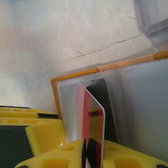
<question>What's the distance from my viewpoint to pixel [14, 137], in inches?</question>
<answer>It's 4.2 in away.</answer>
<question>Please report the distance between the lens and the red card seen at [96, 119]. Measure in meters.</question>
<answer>That's 0.083 m.</answer>
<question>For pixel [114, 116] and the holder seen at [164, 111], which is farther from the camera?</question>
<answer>That's pixel [114, 116].</answer>
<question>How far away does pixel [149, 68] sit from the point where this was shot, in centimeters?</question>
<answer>Roughly 8.1 cm.</answer>
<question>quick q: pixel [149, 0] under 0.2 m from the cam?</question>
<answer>Yes.</answer>
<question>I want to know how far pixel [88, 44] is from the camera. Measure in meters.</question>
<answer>Pixel [88, 44] sits about 0.111 m away.</answer>
